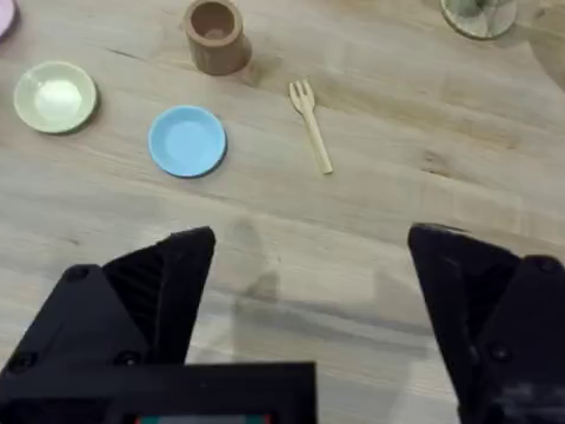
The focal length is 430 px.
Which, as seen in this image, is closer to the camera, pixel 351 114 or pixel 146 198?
pixel 146 198

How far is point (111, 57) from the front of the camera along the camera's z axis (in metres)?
0.480

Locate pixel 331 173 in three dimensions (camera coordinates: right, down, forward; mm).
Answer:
(54, -42, 472)

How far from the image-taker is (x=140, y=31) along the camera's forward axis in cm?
48.9

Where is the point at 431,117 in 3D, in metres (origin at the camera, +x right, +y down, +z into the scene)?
(0.175, -0.112, 0.496)

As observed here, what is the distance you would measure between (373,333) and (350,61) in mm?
310

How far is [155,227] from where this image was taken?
446 millimetres

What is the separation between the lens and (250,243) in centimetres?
45.0

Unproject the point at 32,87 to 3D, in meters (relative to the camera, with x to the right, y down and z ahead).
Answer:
(-0.259, -0.129, 0.460)

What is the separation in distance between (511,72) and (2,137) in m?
0.580

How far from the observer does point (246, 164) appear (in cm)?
46.7

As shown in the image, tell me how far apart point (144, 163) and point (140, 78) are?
3.83 inches

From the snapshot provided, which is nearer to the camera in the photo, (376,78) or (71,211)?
(71,211)

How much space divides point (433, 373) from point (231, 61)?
39.2cm

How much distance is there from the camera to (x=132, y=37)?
1.597ft

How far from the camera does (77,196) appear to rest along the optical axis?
1.467 ft

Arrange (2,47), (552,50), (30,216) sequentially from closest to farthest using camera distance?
(30,216), (2,47), (552,50)

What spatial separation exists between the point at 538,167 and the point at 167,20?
0.464 meters

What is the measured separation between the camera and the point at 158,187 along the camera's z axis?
455 millimetres

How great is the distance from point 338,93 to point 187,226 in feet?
0.741

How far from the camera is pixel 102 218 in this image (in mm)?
444

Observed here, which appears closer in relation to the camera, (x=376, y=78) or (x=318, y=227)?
(x=318, y=227)

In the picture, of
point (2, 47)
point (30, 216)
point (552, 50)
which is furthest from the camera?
point (552, 50)
